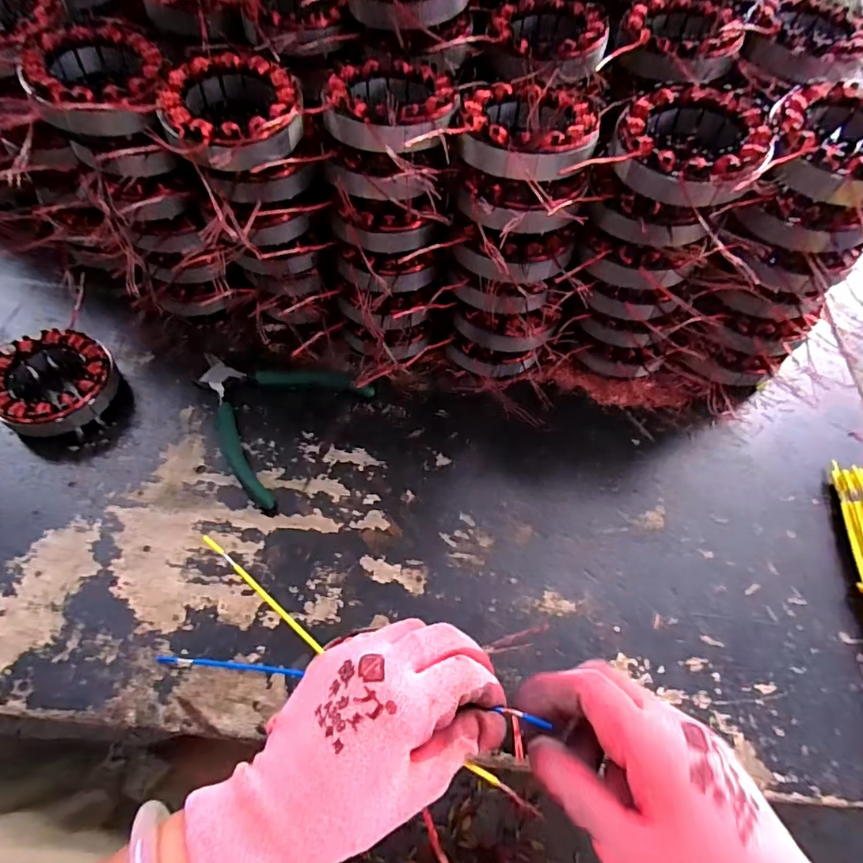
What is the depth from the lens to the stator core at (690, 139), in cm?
31.1
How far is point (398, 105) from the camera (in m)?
0.316
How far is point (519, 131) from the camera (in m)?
0.306
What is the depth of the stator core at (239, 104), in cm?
32.2
